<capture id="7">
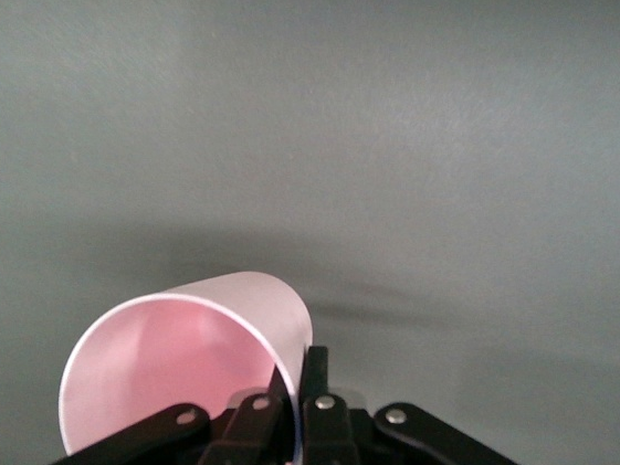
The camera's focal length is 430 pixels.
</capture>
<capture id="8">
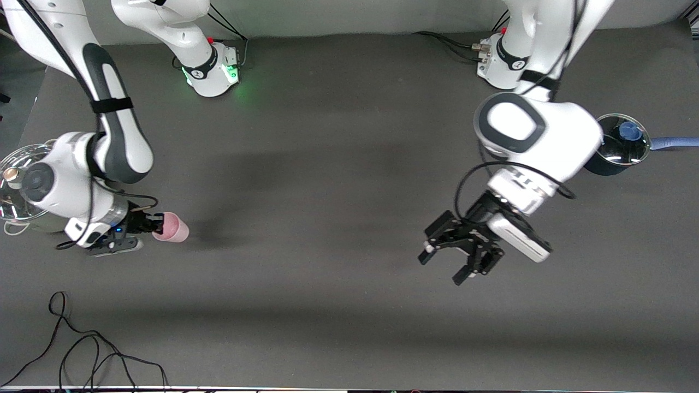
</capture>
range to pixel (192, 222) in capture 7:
27.2 cm.
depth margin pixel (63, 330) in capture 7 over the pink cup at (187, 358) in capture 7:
8.5 cm.
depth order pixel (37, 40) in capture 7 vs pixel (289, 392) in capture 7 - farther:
Pixel (37, 40) in capture 7.
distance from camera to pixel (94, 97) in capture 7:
26.4 cm.
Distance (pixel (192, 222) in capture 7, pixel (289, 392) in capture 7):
16.6 cm.
